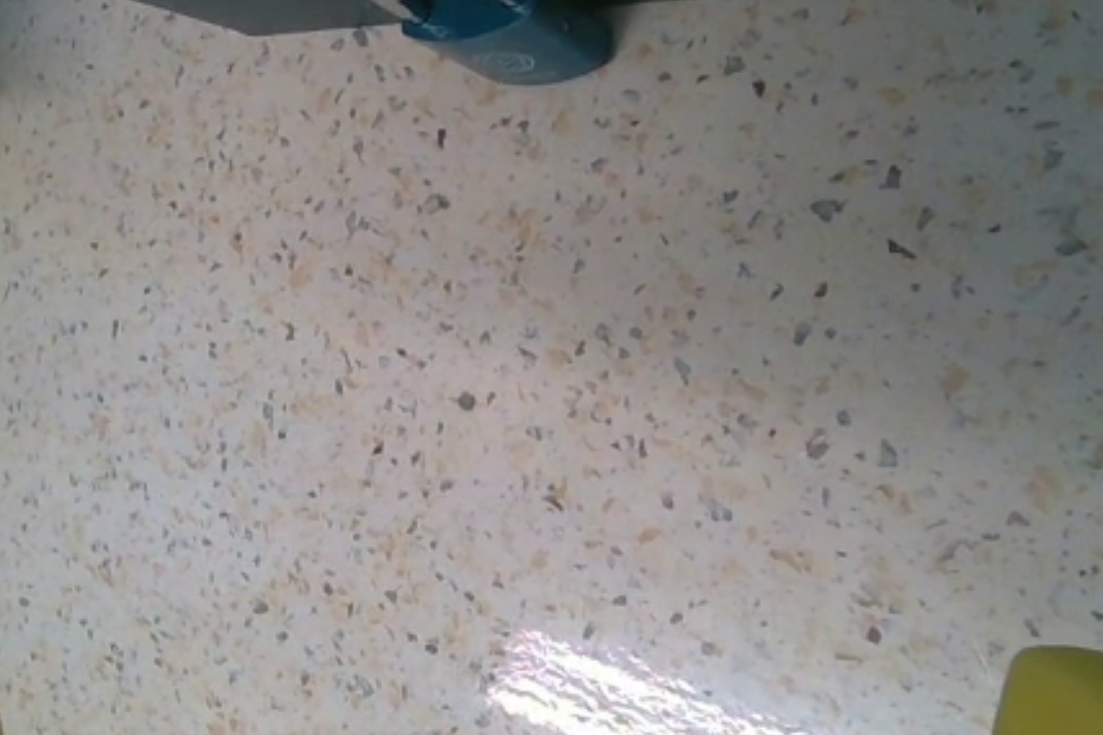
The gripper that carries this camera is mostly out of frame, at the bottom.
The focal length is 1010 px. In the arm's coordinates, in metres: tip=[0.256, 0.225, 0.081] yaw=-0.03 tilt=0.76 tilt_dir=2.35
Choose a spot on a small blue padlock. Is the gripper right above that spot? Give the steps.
Small blue padlock: pixel (506, 24)
Where the gripper would land: (761, 568)
Offset right in the image: about -0.026 m
Offset up in the image: about 0.080 m
Image right, in the arm's axes = (cos(yaw), sin(yaw)) = (cos(-0.03), sin(-0.03)) = (1.000, -0.030)
Image up, in the arm's axes = (-sin(yaw), cos(yaw)) = (0.030, 1.000)
Move = offset right * image right + offset up * image up = -0.026 * (1.000, -0.030) + 0.080 * (0.030, 1.000) = (-0.024, 0.081) m
New position = tip + move = (0.256, 0.225) + (-0.024, 0.081) = (0.232, 0.306) m
Distance to move = sqrt((-0.024)^2 + 0.081^2) = 0.084 m
Lined up (within 0.02 m)? 0.084 >= 0.02, so no
